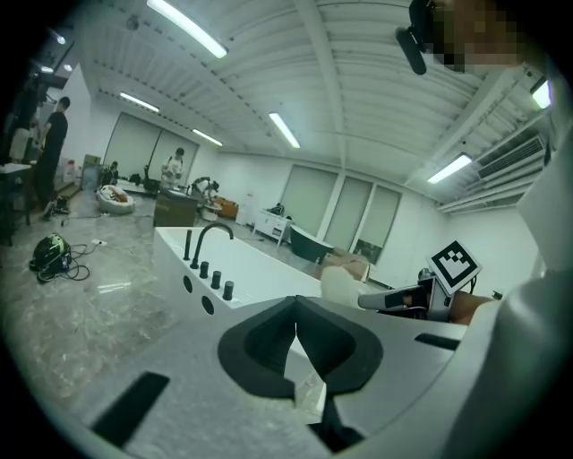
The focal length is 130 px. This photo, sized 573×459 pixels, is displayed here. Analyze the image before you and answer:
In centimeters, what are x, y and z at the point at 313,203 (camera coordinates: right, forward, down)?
(70.1, 394.2, -82.7)

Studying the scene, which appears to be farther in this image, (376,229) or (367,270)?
(376,229)

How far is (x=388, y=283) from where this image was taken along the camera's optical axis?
3.06m

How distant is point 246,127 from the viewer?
3160 mm

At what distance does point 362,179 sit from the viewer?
340.9cm

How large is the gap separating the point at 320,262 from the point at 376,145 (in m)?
2.88

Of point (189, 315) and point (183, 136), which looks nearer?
point (189, 315)

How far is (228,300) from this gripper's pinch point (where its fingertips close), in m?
0.59

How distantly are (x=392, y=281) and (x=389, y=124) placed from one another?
359.2 cm

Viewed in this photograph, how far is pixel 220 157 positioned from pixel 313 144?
4330mm

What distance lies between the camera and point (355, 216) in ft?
11.49

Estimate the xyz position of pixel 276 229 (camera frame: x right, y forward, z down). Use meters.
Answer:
(-0.386, 3.718, -0.025)

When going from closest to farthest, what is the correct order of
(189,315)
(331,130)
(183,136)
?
(189,315), (331,130), (183,136)

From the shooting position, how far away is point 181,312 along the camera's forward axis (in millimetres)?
717

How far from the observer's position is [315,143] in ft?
10.05

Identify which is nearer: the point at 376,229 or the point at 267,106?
the point at 267,106

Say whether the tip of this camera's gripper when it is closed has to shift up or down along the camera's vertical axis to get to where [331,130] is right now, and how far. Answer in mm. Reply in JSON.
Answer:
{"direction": "up", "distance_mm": 2117}

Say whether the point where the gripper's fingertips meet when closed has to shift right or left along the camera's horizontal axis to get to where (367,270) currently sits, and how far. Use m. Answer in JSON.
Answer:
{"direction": "right", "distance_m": 1.295}

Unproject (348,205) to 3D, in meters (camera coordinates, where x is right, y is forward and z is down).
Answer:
(1.631, 3.576, -0.702)

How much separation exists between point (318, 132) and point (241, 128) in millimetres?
2325

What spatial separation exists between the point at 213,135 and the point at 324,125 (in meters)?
3.67

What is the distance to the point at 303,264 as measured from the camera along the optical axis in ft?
9.62

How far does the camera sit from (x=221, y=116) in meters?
2.76

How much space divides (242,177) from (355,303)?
535.7 centimetres

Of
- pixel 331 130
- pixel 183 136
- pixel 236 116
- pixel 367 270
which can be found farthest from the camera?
pixel 183 136

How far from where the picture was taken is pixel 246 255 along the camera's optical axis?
1312 millimetres

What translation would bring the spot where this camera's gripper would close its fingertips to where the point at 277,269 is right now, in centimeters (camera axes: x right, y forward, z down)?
(-12.1, 102.8, 27.9)
